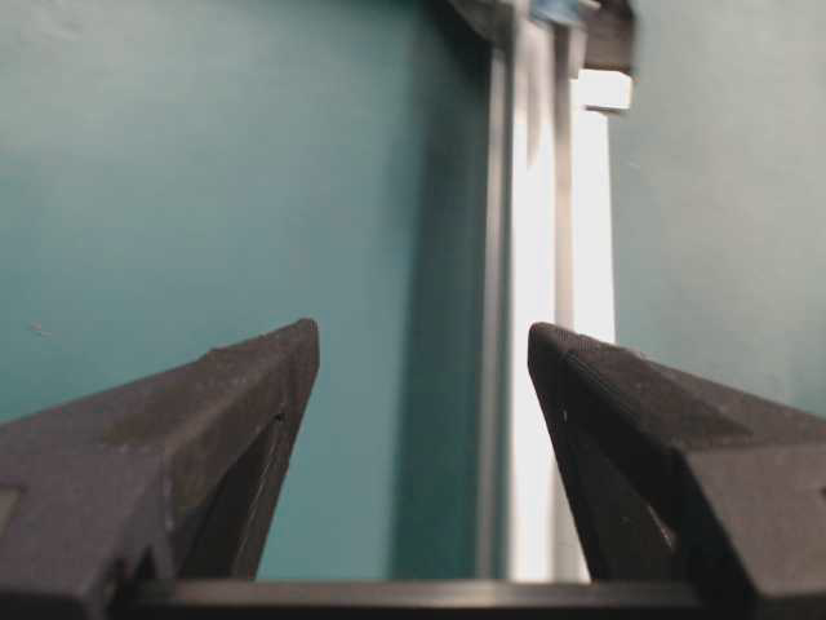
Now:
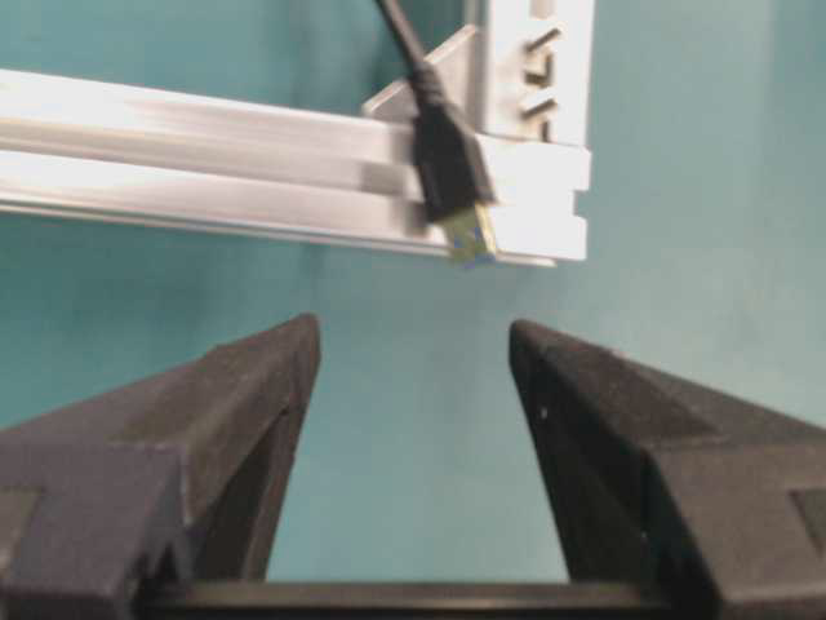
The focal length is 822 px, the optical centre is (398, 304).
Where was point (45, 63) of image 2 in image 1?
out of view
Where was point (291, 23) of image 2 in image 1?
out of view
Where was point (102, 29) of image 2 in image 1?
out of view
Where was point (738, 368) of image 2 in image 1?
out of view
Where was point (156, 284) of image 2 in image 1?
out of view
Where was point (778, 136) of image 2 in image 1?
out of view
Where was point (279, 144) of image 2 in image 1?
out of view
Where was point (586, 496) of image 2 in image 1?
on the gripper
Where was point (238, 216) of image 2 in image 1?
out of view
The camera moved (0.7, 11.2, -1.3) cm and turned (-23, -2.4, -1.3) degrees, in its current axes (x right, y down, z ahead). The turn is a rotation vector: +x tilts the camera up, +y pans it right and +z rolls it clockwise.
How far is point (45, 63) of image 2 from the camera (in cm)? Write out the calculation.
In image 1: out of view, so can't triangulate
Estimated depth ≈ 21.4 cm
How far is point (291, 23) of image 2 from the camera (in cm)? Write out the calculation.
In image 1: out of view, so can't triangulate
Estimated depth ≈ 22.9 cm
